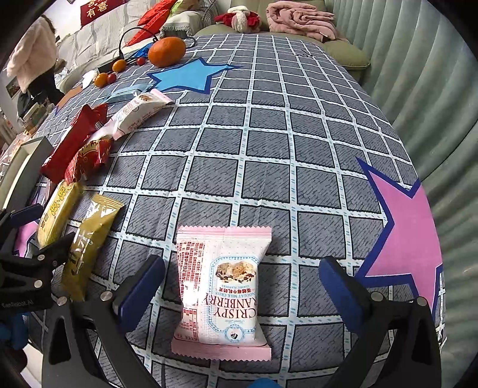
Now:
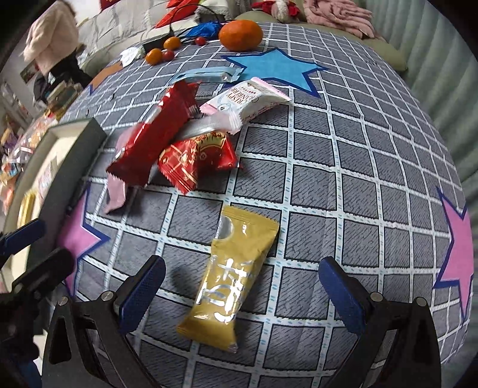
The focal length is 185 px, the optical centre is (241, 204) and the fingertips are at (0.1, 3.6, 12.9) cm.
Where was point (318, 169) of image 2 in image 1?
[172, 155]
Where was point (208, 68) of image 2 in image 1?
[130, 87]
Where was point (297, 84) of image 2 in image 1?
[194, 86]
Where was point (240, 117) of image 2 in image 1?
[123, 125]
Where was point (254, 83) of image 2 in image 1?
[148, 94]
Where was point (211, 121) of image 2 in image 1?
[102, 132]
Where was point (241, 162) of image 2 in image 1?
[117, 160]
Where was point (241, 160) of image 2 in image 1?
[118, 159]
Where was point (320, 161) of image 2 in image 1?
[176, 148]
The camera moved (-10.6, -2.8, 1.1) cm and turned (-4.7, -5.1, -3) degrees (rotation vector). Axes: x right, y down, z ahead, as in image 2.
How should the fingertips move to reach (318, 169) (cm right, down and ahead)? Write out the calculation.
Same point in image 1: (172, 155)
Lens distortion: too large to triangulate
Depth ≈ 13.7 cm
Right of the camera ≈ 6.2 cm
Down from the camera ≈ -2.8 cm
From the fingertips = (right, down, depth) − fingertips = (6.2, -2.8, 13.7) − (0.1, 3.6, 12.9) = (6.1, -6.4, 0.8) cm
Between the fingers? no
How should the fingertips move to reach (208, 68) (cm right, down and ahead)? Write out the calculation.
Same point in image 1: (130, 87)
Lens distortion: too large to triangulate
Depth ≈ 19.0 cm
Right of the camera ≈ -4.3 cm
Down from the camera ≈ -17.6 cm
From the fingertips = (right, down, depth) − fingertips = (-4.3, -17.6, 19.0) − (0.1, 3.6, 12.9) = (-4.4, -21.2, 6.1) cm
Between the fingers? no
